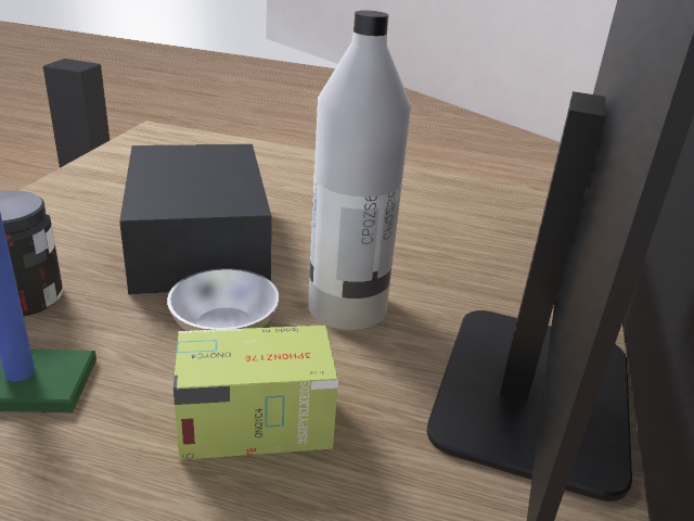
[INFO] closer to viewer the bowl located at [222, 300] vs the monitor located at [595, 284]: The monitor
[INFO] closer one (the box located at [193, 214], the spot at [280, 518]): The spot at [280, 518]
[INFO] lens-to-spot at [386, 207] distance: 63.5 cm
[INFO] depth reading for the spot at [530, 312]: 55.7 cm
[INFO] the spot at [176, 267] compared to the spot at [516, 346], nearer: The spot at [516, 346]
[INFO] the spot at [20, 248] distance from viewpoint: 63.7 cm
